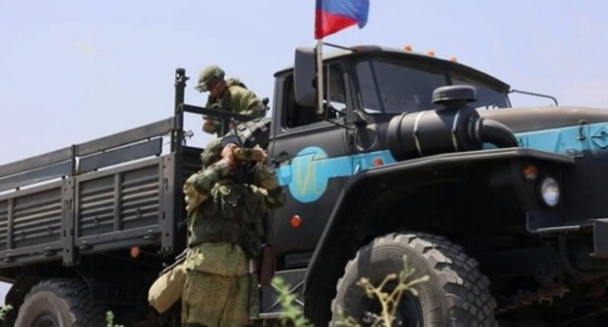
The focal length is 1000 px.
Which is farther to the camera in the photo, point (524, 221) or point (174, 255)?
point (174, 255)

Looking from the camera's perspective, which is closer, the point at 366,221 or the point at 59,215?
the point at 366,221

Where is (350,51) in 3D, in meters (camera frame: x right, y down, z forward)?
(0.28, -0.68, 6.04)

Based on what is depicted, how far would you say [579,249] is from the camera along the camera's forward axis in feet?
16.4

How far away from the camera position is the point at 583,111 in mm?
5328

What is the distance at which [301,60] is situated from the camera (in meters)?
5.55

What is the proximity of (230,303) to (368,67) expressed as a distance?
5.40 feet

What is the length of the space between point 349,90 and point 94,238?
2532mm

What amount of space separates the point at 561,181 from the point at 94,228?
374cm

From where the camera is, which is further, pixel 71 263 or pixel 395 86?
pixel 71 263

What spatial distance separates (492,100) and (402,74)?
2.71 feet

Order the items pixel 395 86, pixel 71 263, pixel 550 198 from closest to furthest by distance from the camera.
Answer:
pixel 550 198 → pixel 395 86 → pixel 71 263

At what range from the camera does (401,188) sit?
5.50 metres

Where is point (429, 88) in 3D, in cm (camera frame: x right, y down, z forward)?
(78, -47, 624)

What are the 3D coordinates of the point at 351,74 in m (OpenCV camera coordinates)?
(0.28, -0.54, 6.02)

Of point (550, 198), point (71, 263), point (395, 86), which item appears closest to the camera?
point (550, 198)

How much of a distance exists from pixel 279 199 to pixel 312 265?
1.47 ft

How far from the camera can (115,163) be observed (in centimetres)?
742

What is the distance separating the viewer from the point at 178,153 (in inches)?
268

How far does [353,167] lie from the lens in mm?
5820

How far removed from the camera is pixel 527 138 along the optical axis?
542cm

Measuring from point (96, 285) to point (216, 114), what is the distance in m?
1.75

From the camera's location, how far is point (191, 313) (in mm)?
5688
